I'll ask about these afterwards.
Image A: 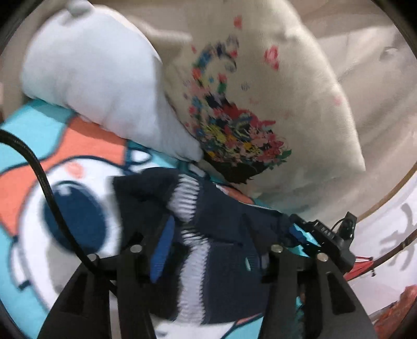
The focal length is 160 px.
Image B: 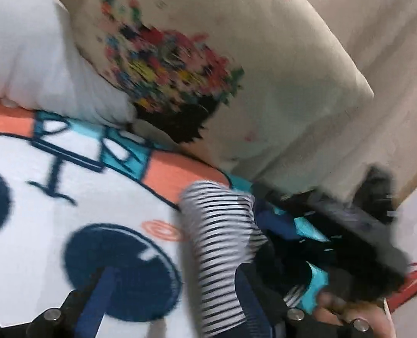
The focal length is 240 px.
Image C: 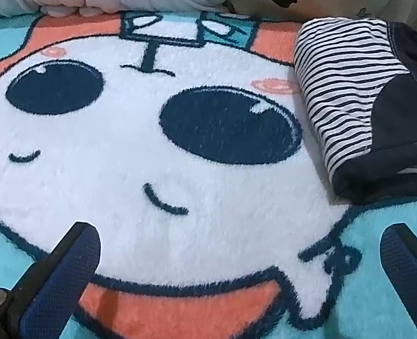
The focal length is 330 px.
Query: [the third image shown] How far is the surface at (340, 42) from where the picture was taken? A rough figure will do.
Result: Seen from the camera, the surface at (340, 42) lies at a depth of 0.23 m.
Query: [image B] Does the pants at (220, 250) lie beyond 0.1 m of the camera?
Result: yes
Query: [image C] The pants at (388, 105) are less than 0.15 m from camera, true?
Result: no
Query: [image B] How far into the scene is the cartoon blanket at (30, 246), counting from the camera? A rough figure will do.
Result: The camera's distance to the cartoon blanket at (30, 246) comes out to 0.14 m.
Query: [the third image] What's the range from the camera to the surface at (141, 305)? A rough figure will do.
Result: The photo places the surface at (141, 305) at a depth of 0.15 m.
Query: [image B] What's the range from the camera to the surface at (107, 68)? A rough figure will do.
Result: From where the picture was taken, the surface at (107, 68) is about 0.25 m away.
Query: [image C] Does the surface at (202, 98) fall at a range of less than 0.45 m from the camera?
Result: yes
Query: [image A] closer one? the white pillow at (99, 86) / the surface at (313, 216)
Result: Checking the white pillow at (99, 86) against the surface at (313, 216), the one with less depth is the white pillow at (99, 86).
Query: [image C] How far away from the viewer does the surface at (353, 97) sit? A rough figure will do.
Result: Looking through the camera, the surface at (353, 97) is about 0.21 m away.
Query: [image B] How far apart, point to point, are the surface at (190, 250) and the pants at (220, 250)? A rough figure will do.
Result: Going straight from the surface at (190, 250) to the pants at (220, 250) covers 0.05 m.
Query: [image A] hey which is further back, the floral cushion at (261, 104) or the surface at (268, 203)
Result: Of the floral cushion at (261, 104) and the surface at (268, 203), the more remote from the camera is the surface at (268, 203).
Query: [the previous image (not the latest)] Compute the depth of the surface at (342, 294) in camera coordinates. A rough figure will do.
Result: In camera coordinates, the surface at (342, 294) has a depth of 0.16 m.
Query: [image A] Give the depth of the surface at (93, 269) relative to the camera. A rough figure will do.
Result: The surface at (93, 269) lies at roughly 0.06 m from the camera.
